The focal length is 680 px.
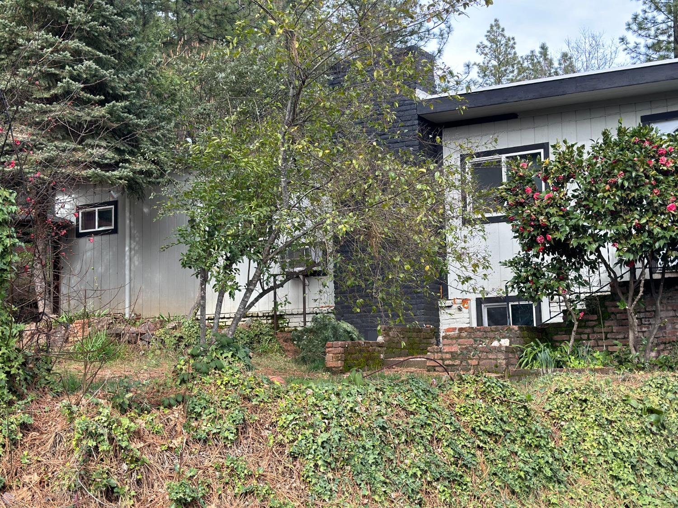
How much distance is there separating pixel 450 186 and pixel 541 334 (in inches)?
109

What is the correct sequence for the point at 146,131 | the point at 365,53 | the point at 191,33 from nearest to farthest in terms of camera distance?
the point at 365,53 → the point at 146,131 → the point at 191,33

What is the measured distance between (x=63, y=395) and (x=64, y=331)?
115 cm

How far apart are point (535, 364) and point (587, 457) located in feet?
8.39

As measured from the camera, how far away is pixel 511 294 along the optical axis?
1177 cm

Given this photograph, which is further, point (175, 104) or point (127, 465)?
point (175, 104)

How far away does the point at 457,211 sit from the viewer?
338 inches

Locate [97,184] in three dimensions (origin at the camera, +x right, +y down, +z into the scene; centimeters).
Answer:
(-485, -140, 1369)

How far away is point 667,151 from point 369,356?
4.71m

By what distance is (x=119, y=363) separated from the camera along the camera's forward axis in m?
8.92

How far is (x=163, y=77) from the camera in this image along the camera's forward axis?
14.0 m

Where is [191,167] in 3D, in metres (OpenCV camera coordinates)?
(-2.13, -1.25, 9.83)

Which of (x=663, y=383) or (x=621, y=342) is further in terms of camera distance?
(x=621, y=342)

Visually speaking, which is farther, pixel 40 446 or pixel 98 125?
pixel 98 125

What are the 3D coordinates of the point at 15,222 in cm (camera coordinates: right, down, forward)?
(-294, -29, 619)

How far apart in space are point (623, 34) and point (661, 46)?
4.39ft

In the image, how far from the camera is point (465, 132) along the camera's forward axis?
41.2 ft

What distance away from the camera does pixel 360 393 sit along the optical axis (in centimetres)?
546

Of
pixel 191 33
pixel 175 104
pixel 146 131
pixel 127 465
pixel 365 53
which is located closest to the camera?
pixel 127 465

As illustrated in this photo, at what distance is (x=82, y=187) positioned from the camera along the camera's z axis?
1491cm

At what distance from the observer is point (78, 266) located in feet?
48.7

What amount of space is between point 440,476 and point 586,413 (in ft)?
6.60

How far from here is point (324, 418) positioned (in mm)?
5156
